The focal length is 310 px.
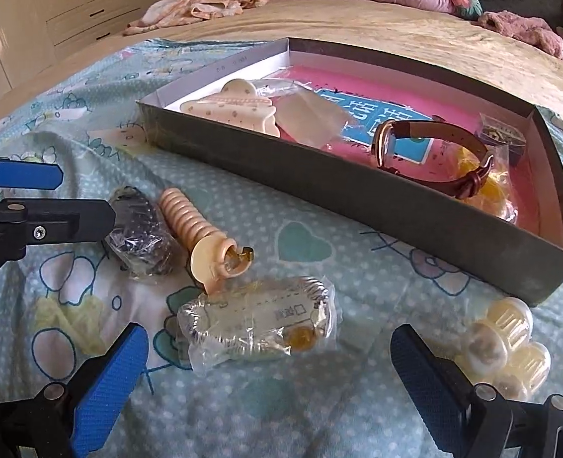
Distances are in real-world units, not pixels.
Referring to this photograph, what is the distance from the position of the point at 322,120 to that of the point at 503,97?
0.690 ft

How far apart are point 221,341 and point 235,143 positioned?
110 millimetres

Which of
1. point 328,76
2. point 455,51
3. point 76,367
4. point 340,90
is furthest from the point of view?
point 455,51

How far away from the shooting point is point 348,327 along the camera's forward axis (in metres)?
0.13

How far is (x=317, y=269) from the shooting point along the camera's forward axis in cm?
14.3

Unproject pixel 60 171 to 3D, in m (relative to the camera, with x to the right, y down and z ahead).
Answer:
(-0.158, -0.044, 0.174)

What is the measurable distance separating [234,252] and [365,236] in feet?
0.22

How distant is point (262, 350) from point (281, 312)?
0.056 feet

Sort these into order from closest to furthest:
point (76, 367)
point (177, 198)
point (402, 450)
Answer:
point (402, 450), point (76, 367), point (177, 198)

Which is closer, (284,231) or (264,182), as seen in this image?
(284,231)

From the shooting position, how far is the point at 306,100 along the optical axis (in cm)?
22.3

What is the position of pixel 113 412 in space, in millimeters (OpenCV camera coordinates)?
(-53, 57, 73)

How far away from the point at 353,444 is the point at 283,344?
0.162 ft

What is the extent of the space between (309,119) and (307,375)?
0.17m

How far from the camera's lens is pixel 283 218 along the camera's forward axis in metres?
0.16

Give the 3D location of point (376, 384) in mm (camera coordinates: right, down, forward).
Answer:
(40, 63, 109)

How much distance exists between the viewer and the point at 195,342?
11.4 cm

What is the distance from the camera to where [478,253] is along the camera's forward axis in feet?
0.41

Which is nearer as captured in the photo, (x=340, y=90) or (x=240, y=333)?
(x=240, y=333)

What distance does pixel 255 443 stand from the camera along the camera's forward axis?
0.308ft

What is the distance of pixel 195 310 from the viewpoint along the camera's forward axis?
121mm

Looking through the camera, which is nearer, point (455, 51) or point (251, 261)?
point (251, 261)

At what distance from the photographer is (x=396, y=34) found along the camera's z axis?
51.1 centimetres
